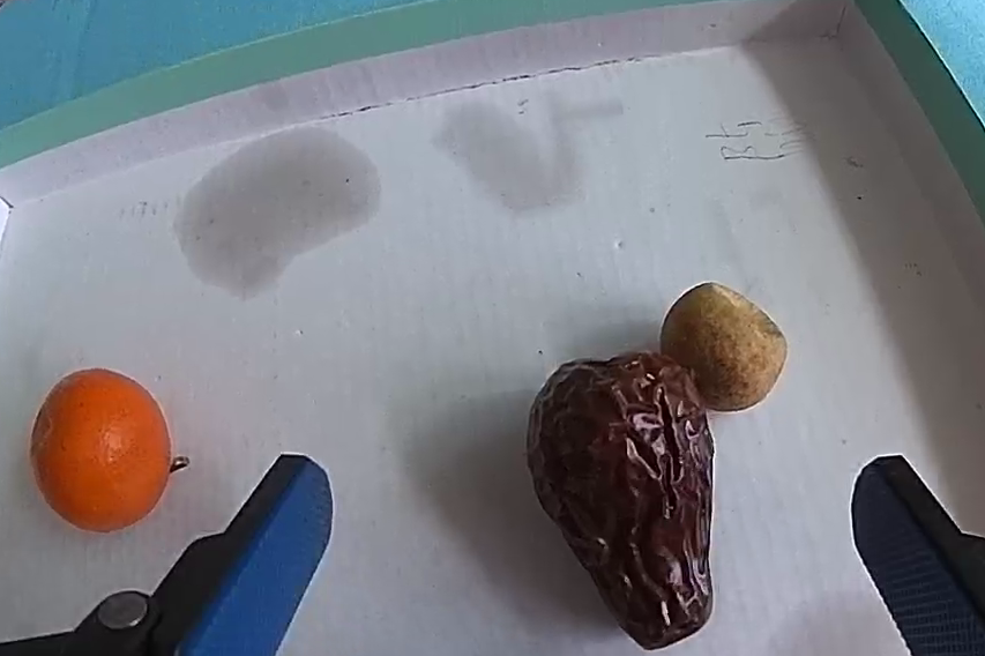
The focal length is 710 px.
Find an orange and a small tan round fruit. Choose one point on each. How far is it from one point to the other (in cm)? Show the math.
Orange: pixel (102, 451), depth: about 11.7 cm
Small tan round fruit: pixel (724, 344), depth: about 13.4 cm
Gap across the image: about 12.7 cm
Depth gap = 13.4 - 11.7 = 1.7 cm
Distance = sqrt(gap across the image^2 + depth gap^2) = sqrt(12.7^2 + 1.7^2) = 12.8 cm
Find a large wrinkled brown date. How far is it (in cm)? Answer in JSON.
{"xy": [624, 498], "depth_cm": 11.7}
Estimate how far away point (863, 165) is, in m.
0.181
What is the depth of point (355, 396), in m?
0.152
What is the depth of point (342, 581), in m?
0.132
